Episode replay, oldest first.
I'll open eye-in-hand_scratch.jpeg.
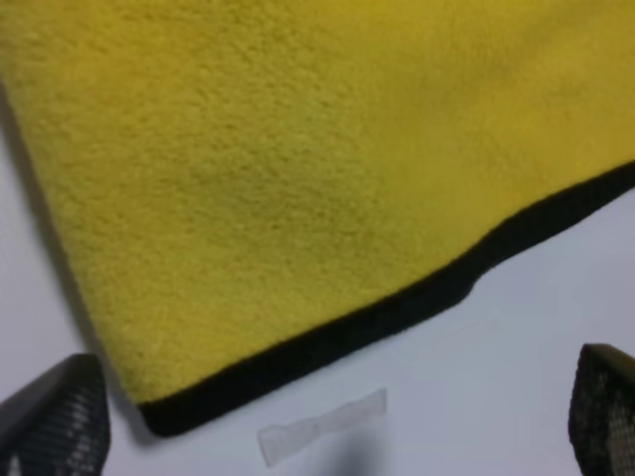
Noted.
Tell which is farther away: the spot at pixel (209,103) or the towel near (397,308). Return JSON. {"answer": "towel near (397,308)"}
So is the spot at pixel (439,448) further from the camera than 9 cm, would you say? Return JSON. {"answer": true}
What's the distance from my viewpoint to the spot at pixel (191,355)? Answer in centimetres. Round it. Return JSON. {"answer_cm": 12}
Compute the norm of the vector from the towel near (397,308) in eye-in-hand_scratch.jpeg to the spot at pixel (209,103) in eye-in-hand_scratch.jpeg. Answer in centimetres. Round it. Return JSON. {"answer_cm": 7}
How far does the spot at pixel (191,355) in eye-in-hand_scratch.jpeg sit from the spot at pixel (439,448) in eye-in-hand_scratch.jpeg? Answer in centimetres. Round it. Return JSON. {"answer_cm": 7}
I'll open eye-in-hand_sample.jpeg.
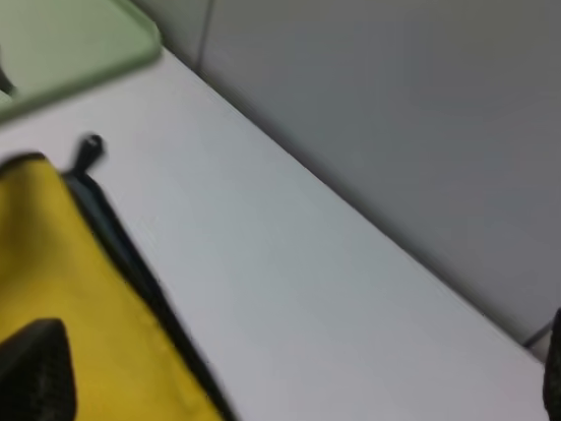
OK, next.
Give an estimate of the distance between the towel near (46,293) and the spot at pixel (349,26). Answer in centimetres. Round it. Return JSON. {"answer_cm": 28}
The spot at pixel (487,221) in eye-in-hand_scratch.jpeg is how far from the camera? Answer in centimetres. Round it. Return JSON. {"answer_cm": 16}
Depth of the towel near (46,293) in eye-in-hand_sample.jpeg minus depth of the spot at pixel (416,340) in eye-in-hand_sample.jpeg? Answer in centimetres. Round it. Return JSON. {"answer_cm": -7}
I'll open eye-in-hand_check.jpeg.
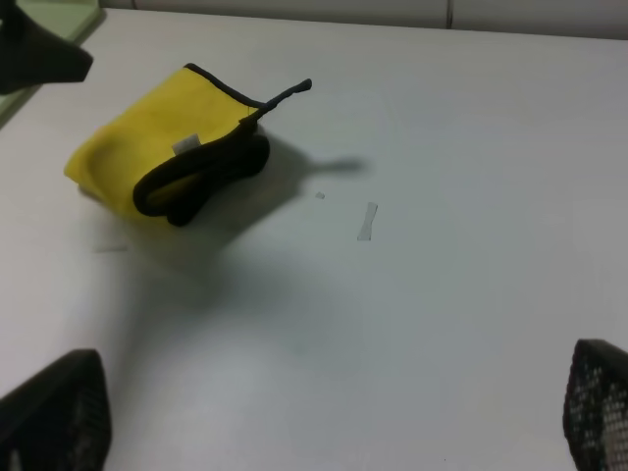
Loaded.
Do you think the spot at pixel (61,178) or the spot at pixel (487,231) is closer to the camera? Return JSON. {"answer": "spot at pixel (487,231)"}
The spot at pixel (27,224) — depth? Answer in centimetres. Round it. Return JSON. {"answer_cm": 48}
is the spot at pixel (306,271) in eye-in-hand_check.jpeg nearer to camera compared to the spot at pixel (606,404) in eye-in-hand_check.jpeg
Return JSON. {"answer": false}
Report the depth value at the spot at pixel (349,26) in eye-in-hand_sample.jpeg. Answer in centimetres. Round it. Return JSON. {"answer_cm": 45}
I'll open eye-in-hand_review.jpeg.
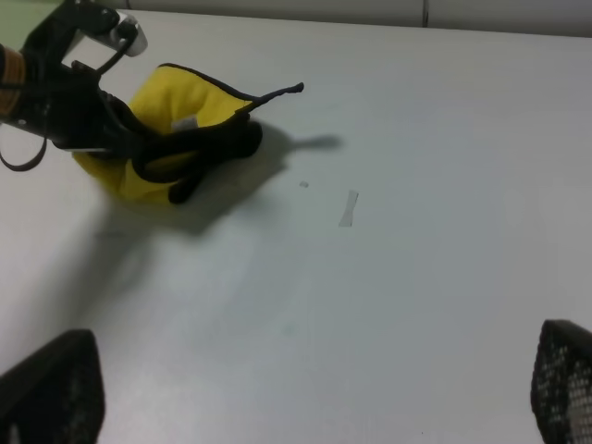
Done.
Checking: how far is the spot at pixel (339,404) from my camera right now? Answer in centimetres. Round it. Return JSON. {"answer_cm": 35}
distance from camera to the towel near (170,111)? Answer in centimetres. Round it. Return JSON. {"answer_cm": 49}
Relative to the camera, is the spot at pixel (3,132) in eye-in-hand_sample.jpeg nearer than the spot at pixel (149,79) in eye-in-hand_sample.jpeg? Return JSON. {"answer": true}
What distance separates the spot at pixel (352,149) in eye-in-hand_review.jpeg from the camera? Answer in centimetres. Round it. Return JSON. {"answer_cm": 49}
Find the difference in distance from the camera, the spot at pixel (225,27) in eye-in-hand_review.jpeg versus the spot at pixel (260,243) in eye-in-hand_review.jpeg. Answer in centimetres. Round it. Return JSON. {"answer_cm": 21}
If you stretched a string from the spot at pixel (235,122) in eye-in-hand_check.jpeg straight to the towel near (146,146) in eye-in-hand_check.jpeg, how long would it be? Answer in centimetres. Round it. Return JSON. {"answer_cm": 7}
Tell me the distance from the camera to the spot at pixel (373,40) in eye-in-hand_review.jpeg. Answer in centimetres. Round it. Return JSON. {"answer_cm": 59}
